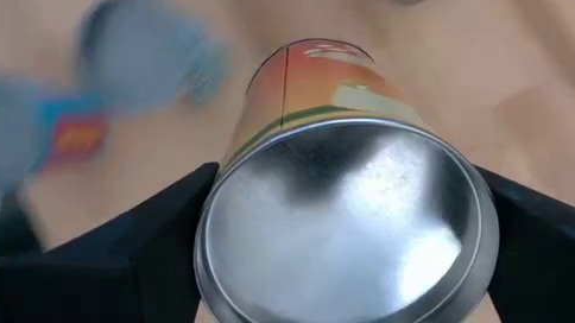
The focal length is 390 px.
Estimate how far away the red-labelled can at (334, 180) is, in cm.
7.9
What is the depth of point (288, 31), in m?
0.40
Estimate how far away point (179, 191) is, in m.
0.09
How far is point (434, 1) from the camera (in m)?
0.37
